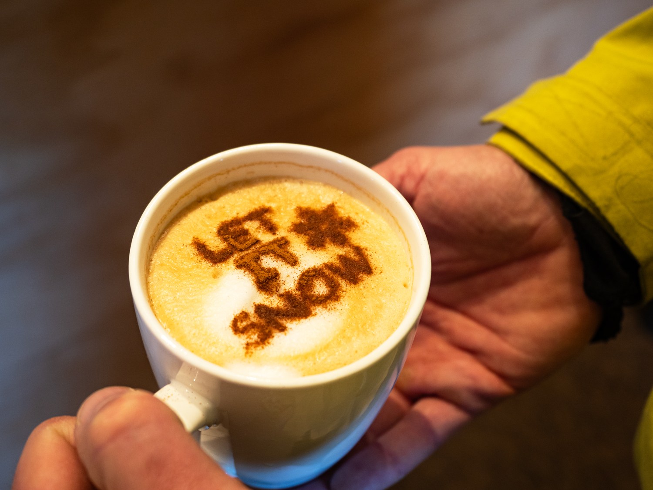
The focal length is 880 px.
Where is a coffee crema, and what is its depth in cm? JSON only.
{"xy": [279, 278], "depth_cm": 27.6}
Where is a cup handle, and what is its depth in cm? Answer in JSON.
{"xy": [188, 406], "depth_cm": 24.7}
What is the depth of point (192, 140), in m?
0.405
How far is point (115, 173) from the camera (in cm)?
38.9
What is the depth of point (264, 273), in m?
0.275
